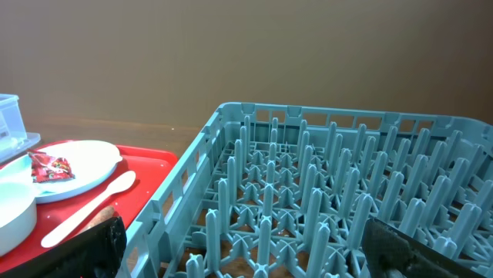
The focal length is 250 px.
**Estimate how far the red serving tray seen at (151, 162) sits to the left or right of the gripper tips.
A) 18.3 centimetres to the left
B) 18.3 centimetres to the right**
A) 18.3 centimetres to the left

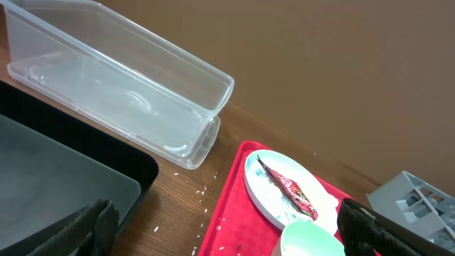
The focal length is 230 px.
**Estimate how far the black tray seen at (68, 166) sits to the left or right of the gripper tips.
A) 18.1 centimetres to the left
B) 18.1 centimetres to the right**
A) 18.1 centimetres to the left

